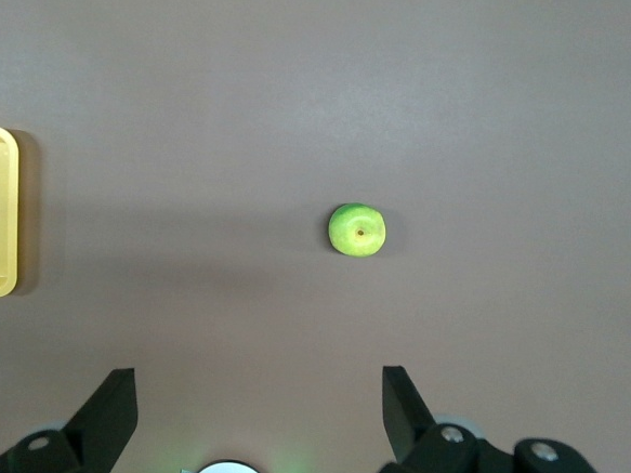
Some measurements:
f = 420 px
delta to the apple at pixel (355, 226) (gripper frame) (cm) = 11.0 to the right, 0.5 up, 42.2 forward
